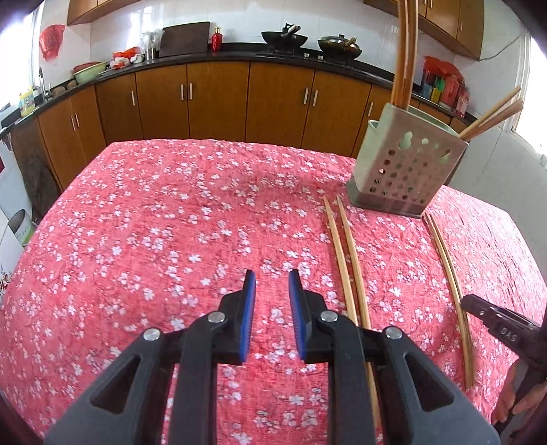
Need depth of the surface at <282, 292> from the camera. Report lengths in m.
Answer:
0.178 meters.
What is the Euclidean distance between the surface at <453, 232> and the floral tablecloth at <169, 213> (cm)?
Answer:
43.1 centimeters.
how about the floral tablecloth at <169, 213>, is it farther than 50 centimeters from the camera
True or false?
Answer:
False.
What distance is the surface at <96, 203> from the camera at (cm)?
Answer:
21.8 centimeters.
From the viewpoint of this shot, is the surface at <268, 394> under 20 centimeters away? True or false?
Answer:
True.
